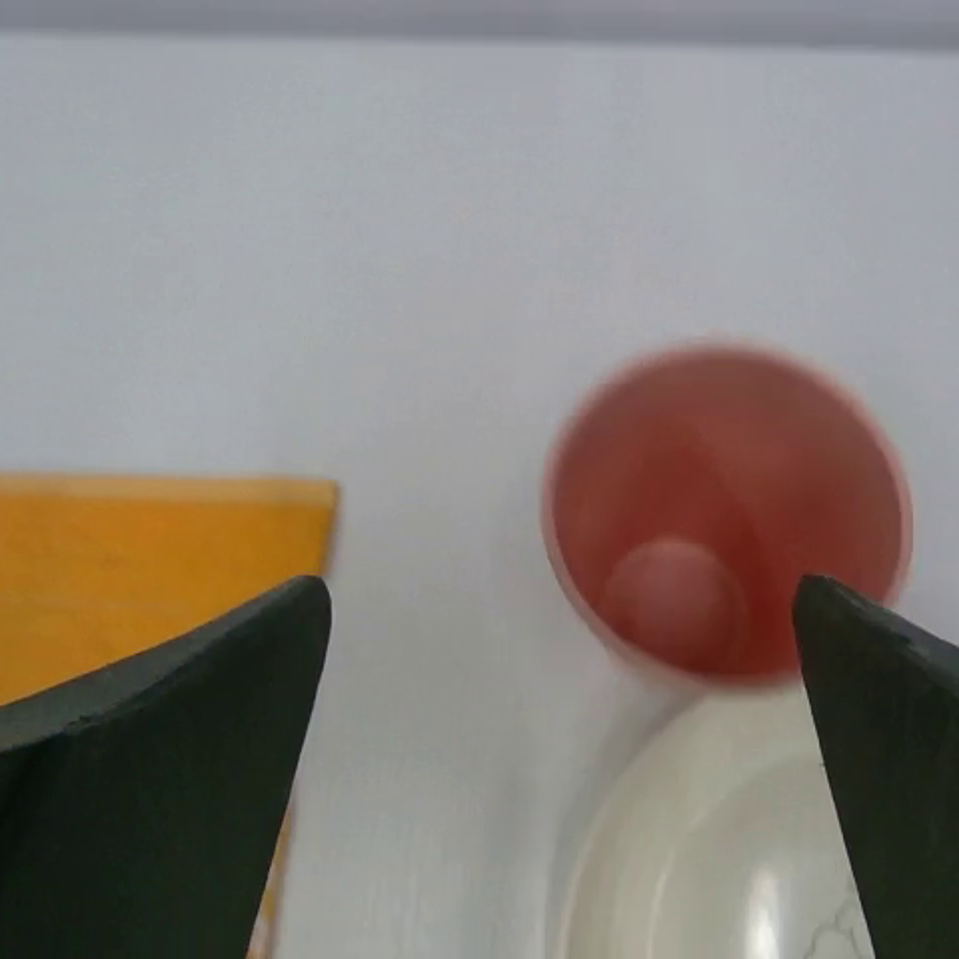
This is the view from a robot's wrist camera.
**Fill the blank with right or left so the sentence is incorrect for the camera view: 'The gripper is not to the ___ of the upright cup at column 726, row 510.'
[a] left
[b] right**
a

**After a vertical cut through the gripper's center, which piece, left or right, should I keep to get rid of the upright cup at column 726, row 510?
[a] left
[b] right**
a

